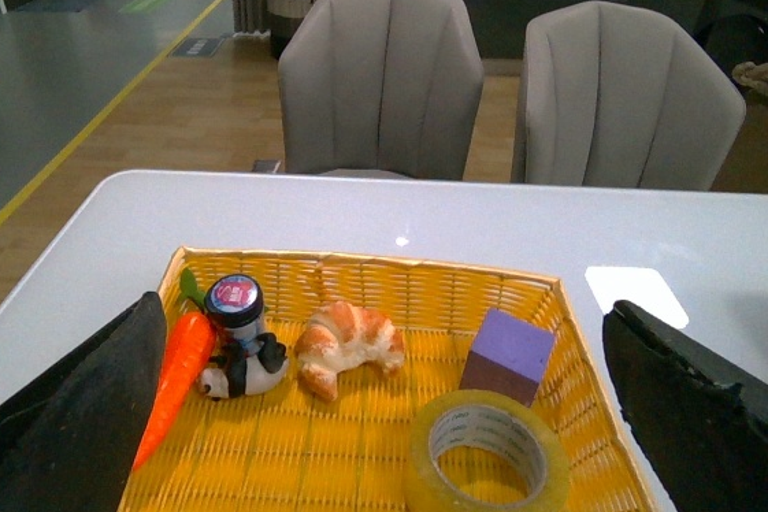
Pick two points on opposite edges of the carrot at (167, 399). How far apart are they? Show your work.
Real span ≈ 12.6 cm
Endpoints: (139, 466), (203, 314)
Span in pixels = sqrt((203 - 139)^2 + (466 - 314)^2) = 165 px
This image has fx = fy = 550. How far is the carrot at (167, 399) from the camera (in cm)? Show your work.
Distance = focal length * real span / span in pixels = 550 * 12.6 / 165 = 42.0 cm
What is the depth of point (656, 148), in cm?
100.8
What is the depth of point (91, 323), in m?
0.566
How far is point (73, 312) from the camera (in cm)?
58.1
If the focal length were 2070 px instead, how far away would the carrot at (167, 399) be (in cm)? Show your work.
Distance = focal length * real span / span in pixels = 2070 * 12.6 / 165 = 158.1 cm
